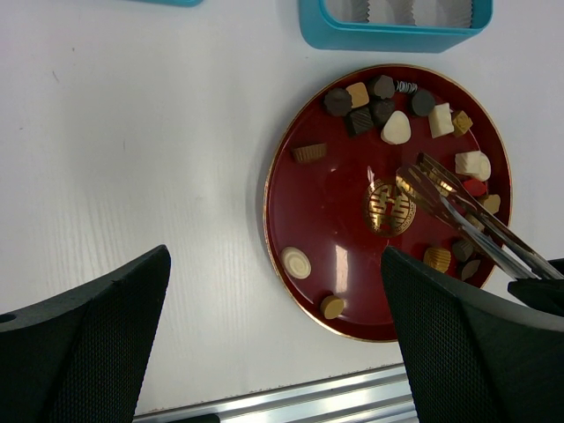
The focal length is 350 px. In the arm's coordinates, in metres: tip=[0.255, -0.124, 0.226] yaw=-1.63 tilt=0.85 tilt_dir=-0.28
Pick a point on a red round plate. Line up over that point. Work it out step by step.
Red round plate: at (344, 211)
Going straight down, the gripper lands at: (227, 220)
Gap right in the image ≈ 0.126 m
Gap up in the image ≈ 0.006 m
Image right, in the arm's axes = (cos(yaw), sin(yaw)) = (cos(-1.63), sin(-1.63)) = (-0.059, -0.998)
Image up, in the arm's axes = (-sin(yaw), cos(yaw)) = (0.998, -0.059)
Move = gap right × image right + gap up × image up = 0.126 × (-0.059, -0.998) + 0.006 × (0.998, -0.059) = (-0.001, -0.126) m
Goal = tip + move = (0.255, -0.124) + (-0.001, -0.126) = (0.254, -0.250) m
Length of the move = √((-0.001)² + (-0.126)²) = 0.126 m
Lined up to begin with (within 0.02 m)? 0.126 ≥ 0.02, so no
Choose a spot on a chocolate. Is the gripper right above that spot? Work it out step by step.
Chocolate: at (396, 127)
Going straight down, the gripper lands at: (227, 220)
Gap right in the image ≈ 0.177 m
Gap up in the image ≈ 0.098 m
Image right, in the arm's axes = (cos(yaw), sin(yaw)) = (cos(-1.63), sin(-1.63)) = (-0.059, -0.998)
Image up, in the arm's axes = (-sin(yaw), cos(yaw)) = (0.998, -0.059)
Move = gap right × image right + gap up × image up = 0.177 × (-0.059, -0.998) + 0.098 × (0.998, -0.059) = (0.087, -0.182) m
Goal = tip + move = (0.255, -0.124) + (0.087, -0.182) = (0.342, -0.306) m
Length of the move = √(0.087² + (-0.182)²) = 0.202 m
Lined up (within 0.02 m)? 0.202 ≥ 0.02, so no
